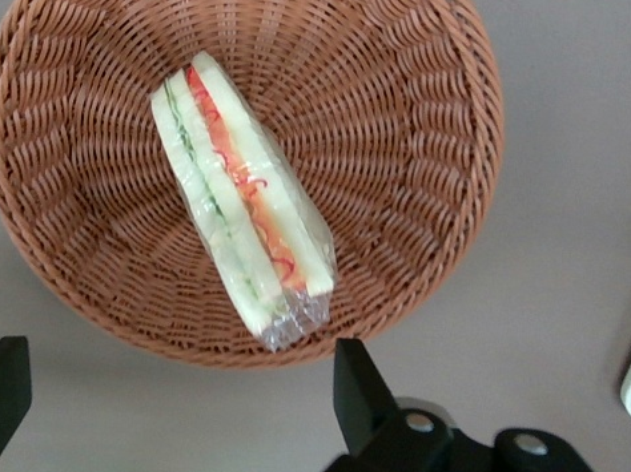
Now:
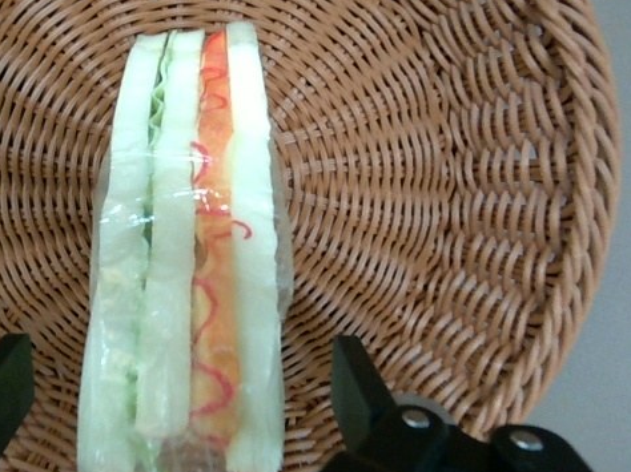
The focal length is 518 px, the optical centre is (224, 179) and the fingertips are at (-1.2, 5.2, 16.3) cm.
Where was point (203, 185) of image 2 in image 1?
[231, 171]
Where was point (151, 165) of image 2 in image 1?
[201, 175]
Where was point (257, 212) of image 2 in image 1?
[264, 169]
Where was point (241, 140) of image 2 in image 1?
[236, 134]
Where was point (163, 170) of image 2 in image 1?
[208, 174]
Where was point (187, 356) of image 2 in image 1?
[266, 258]
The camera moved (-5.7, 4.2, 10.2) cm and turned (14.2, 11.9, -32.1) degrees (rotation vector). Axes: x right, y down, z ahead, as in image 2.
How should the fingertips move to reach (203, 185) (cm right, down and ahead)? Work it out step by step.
Same point in image 1: (231, 171)
Lens distortion: small
With the camera's turn undone = (231, 171) rotated by (-14.2, -11.9, 32.1) degrees = (93, 271)
Parallax in x = 93 - 203 = -110 px
Pixels from centre = 93 - 224 = -131 px
Depth = (focal length * move right - pixels from centre * move ahead) / parallax = (518 * (-5.7) - (-131) * 10.2) / (-110) = (-2952.6 - (-1336.2)) / (-110) = -1616.4 / (-110) = 14.7 cm
Right of the camera = (x - centre x) * depth / focal length = (203 - 224) * 14.7 / 518 = -0.6 cm
Down from the camera = (y - centre y) * depth / focal length = (185 - 179) * 14.7 / 518 = 0.2 cm
Offset = (right, down, depth) - fingertips = (-0.6, 0.2, 14.7) - (-1.2, 5.2, 16.3) = (0.6, -5.0, -1.6) cm
If I closed now, would that point be between the fingertips? no
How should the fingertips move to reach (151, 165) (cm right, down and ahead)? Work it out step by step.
Same point in image 1: (201, 175)
Lens distortion: small
With the camera's turn undone = (201, 175) rotated by (-14.2, -11.9, 32.1) degrees = (63, 258)
Parallax in y = 258 - 165 = 93 px
Pixels from centre = 258 - 179 = 79 px
Depth = (focal length * move down - pixels from centre * move ahead) / parallax = (518 * 4.2 - 79 * 10.2) / 93 = (2175.6 - 805.8) / 93 = 1369.8 / 93 = 14.7 cm
Right of the camera = (x - centre x) * depth / focal length = (151 - 224) * 14.7 / 518 = -2.1 cm
Down from the camera = (y - centre y) * depth / focal length = (165 - 179) * 14.7 / 518 = -0.4 cm
Offset = (right, down, depth) - fingertips = (-2.1, -0.4, 14.7) - (-1.2, 5.2, 16.3) = (-0.9, -5.6, -1.6) cm
If I closed now, would that point be between the fingertips? no
